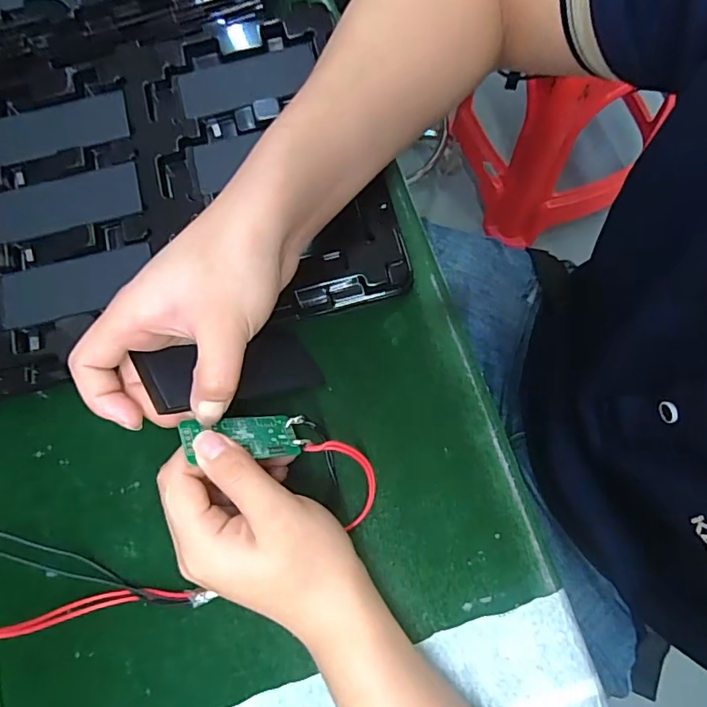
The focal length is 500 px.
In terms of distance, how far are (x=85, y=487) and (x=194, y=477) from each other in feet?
0.37

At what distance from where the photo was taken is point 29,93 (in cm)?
36.3

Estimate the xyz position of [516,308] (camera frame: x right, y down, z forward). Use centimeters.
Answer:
(17.2, -4.6, 52.5)

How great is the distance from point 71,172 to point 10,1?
133 mm

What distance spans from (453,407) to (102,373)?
0.18 m

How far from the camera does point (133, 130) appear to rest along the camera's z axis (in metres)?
0.35

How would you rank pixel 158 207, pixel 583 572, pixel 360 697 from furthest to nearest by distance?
pixel 583 572, pixel 158 207, pixel 360 697

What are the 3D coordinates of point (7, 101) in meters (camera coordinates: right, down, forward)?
(-0.230, -0.166, 0.361)

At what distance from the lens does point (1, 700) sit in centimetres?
25.8

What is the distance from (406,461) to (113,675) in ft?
0.63

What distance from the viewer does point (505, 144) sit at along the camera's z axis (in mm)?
976

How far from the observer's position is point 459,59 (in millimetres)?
286

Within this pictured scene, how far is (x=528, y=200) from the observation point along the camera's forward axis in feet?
3.40

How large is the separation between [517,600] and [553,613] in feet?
0.06

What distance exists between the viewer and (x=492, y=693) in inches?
9.39

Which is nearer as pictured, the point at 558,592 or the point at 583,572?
the point at 558,592

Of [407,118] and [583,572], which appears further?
[583,572]

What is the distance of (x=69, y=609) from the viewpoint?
257 millimetres

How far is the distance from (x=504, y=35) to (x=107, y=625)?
0.39m

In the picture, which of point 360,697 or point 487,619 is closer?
point 360,697

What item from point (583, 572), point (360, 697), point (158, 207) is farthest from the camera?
point (583, 572)

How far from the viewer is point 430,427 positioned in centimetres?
28.6

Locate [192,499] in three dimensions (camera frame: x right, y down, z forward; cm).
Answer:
(-6.8, 6.3, 21.3)
